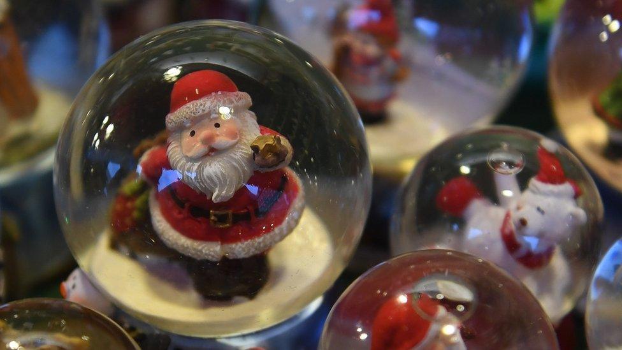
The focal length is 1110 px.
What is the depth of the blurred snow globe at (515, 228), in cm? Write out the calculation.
Edges: (405, 179), (597, 262)
Real span ≈ 4.5 cm
Span in the image = sqrt((597 - 405)^2 + (262 - 179)^2) = 209 px
Distance from the camera = focal length * real span / span in the image = 1110 * 4.5 / 209 = 23.9 cm
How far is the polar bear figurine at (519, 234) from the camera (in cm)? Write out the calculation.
Edges: (451, 178), (557, 322)
Real span ≈ 3.8 cm
Span in the image = sqrt((557 - 451)^2 + (322 - 178)^2) = 179 px
Distance from the camera = focal length * real span / span in the image = 1110 * 3.8 / 179 = 23.6 cm
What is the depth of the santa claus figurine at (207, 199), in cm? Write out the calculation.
Edges: (231, 79), (138, 251)
Real span ≈ 3.9 cm
Span in the image = sqrt((231 - 138)^2 + (251 - 79)^2) = 196 px
Distance from the camera = focal length * real span / span in the image = 1110 * 3.9 / 196 = 22.1 cm
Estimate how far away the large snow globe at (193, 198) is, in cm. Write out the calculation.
Edges: (54, 178), (372, 178)
Real span ≈ 6.4 cm
Span in the image = 372 - 54 = 318 px
Distance from the camera = focal length * real span / span in the image = 1110 * 6.4 / 318 = 22.3 cm
